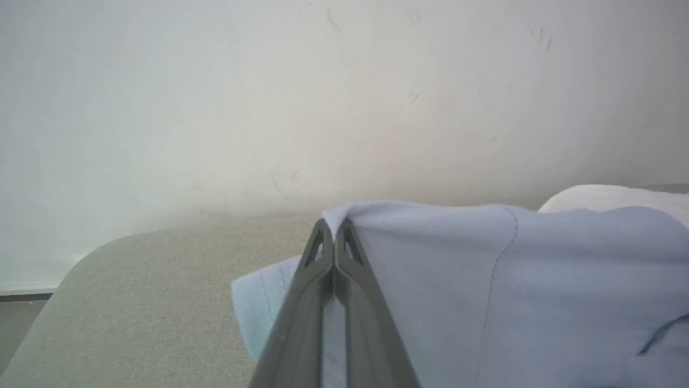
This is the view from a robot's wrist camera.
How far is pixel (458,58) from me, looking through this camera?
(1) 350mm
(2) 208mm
1
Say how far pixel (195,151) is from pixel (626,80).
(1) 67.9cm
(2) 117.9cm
1
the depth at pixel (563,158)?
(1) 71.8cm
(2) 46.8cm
2
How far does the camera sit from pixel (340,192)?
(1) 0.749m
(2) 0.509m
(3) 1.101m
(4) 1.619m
2
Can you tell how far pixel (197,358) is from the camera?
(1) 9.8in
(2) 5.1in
1
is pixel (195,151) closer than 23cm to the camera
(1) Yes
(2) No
2
